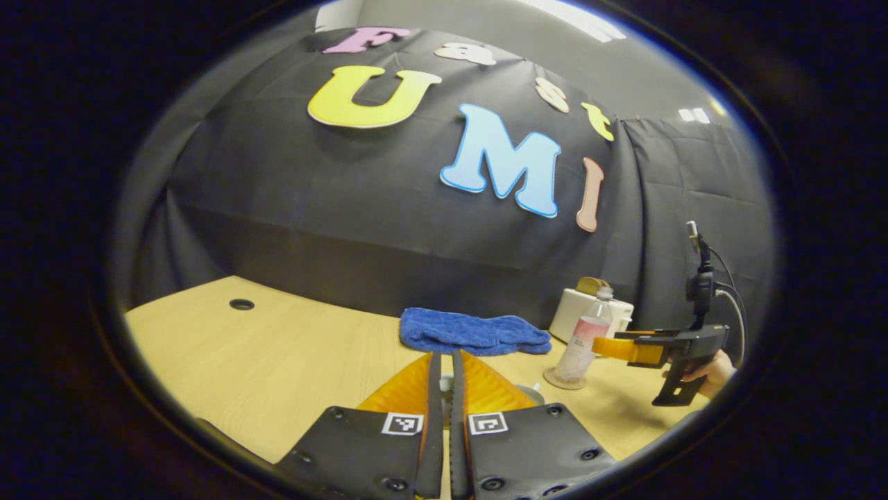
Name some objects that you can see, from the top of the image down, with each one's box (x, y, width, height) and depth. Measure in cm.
1. letter a: [440, 103, 121, 115]; 54.1 cm
2. clear plastic bottle: [552, 287, 61, 100]; 28.7 cm
3. blue towel: [400, 308, 152, 48]; 39.5 cm

